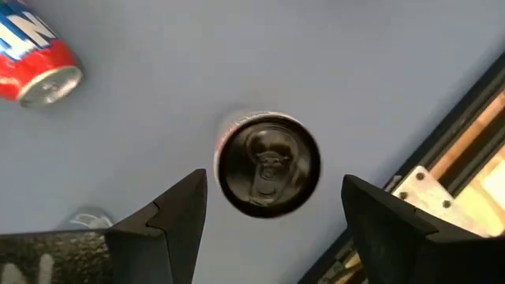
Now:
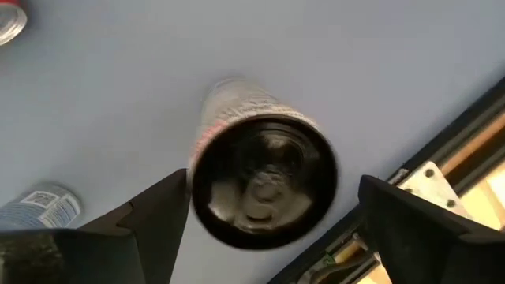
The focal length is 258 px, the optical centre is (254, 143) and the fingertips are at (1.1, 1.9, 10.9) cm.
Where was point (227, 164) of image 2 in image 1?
[241, 154]
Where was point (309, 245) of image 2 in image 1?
[321, 255]
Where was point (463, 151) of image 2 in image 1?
[449, 155]
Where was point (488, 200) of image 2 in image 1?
[485, 199]
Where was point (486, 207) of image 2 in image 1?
[483, 205]
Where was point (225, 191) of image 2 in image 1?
[239, 178]
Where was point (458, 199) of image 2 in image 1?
[453, 199]
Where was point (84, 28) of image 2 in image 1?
[123, 80]
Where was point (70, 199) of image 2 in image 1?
[106, 220]
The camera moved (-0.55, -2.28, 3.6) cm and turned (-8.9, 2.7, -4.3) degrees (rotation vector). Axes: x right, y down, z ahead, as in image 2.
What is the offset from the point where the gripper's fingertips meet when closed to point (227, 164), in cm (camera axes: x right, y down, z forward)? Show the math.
Match in image 1: (241, 154)
Lens distortion: small
Corrected for the turn = (241, 154) rotated by (8.9, -2.7, 4.3) degrees = (229, 112)
Parallax in y = 112 - 164 = -52 px
Pixels from centre = 112 - 143 = -31 px
Depth = (focal length · move down - pixels from centre · move ahead) / parallax = (258 · (-2.28) - (-31) · 3.6) / (-52) = (-588.24 - (-111.6)) / (-52) = -476.64 / (-52) = 9.2 cm
Right of the camera = (x - centre x) · depth / focal length = (227 - 254) · 9.2 / 258 = -1.0 cm
Down from the camera = (y - centre y) · depth / focal length = (164 - 143) · 9.2 / 258 = 0.7 cm
Offset = (right, down, depth) - fingertips = (-1.0, 0.7, 9.2) - (1.1, 1.9, 10.9) = (-2.1, -1.2, -1.7) cm
Between the fingers? maybe
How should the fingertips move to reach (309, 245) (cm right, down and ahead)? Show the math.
Match in image 1: (321, 255)
Lens distortion: small
Corrected for the turn = (321, 255) rotated by (8.9, -2.7, 4.3) degrees = (298, 213)
Parallax in y = 213 - 245 = -32 px
Pixels from centre = 213 - 143 = 70 px
Depth = (focal length · move down - pixels from centre · move ahead) / parallax = (258 · (-2.28) - 70 · 3.6) / (-32) = (-588.24 - 252) / (-32) = -840.24 / (-32) = 26.3 cm
Right of the camera = (x - centre x) · depth / focal length = (309 - 254) · 26.3 / 258 = 5.6 cm
Down from the camera = (y - centre y) · depth / focal length = (245 - 143) · 26.3 / 258 = 10.4 cm
Offset = (right, down, depth) - fingertips = (5.6, 10.4, 26.3) - (1.1, 1.9, 10.9) = (4.5, 8.5, 15.4) cm
Between the fingers? no
